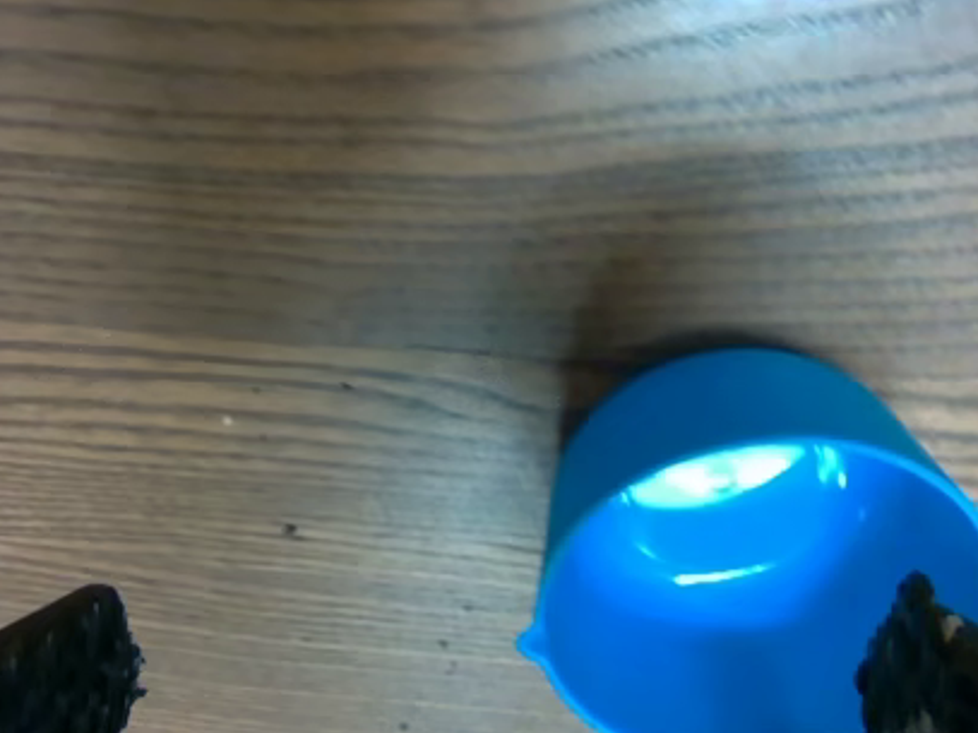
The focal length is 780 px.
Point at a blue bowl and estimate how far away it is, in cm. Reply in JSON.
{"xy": [755, 498], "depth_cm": 18.9}
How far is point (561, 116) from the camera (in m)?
0.152
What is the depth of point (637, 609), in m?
0.193
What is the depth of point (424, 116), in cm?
15.3
